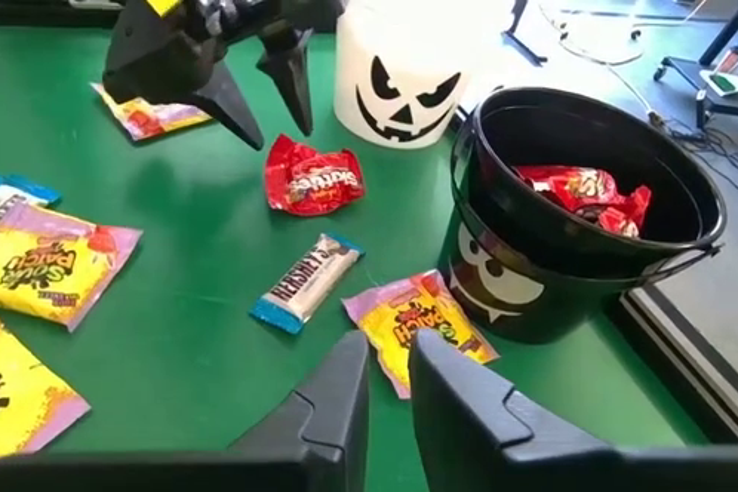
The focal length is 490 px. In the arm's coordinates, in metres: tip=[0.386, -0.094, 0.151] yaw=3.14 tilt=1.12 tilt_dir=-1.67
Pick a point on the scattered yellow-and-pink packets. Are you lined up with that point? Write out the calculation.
Scattered yellow-and-pink packets: at (30, 258)
Going straight down, the gripper lands: below the image
Gap right in the image: about -0.172 m
Gap up in the image: about 0.134 m
Image right, in the arm's axes = (cos(yaw), sin(yaw)) = (cos(3.14), sin(3.14)) = (-1.000, 0.002)
Image up, in the arm's axes = (-sin(yaw), cos(yaw)) = (-0.002, -1.000)
Move = gap right * image right + gap up * image up = -0.172 * (-1.000, 0.002) + 0.134 * (-0.002, -1.000) = (0.172, -0.134) m
Target = tip + move = (0.386, -0.094) + (0.172, -0.134) = (0.558, -0.228) m
Length of the move = sqrt(0.172^2 + (-0.134)^2) = 0.218 m
Lined up (within 0.02 m)? 0.218 >= 0.02, so no
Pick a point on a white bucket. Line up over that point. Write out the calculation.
White bucket: at (417, 74)
Going straight down, the gripper lands: below the image
Gap right in the image: about 0.058 m
Gap up in the image: about 0.314 m
Image right, in the arm's axes = (cos(yaw), sin(yaw)) = (cos(3.14), sin(3.14)) = (-1.000, 0.002)
Image up, in the arm's axes = (-sin(yaw), cos(yaw)) = (-0.002, -1.000)
Move = gap right * image right + gap up * image up = 0.058 * (-1.000, 0.002) + 0.314 * (-0.002, -1.000) = (-0.059, -0.314) m
Target = tip + move = (0.386, -0.094) + (-0.059, -0.314) = (0.327, -0.408) m
Length of the move = sqrt((-0.059)^2 + (-0.314)^2) = 0.319 m
Already lined up (within 0.02 m)? 0.319 >= 0.02, so no
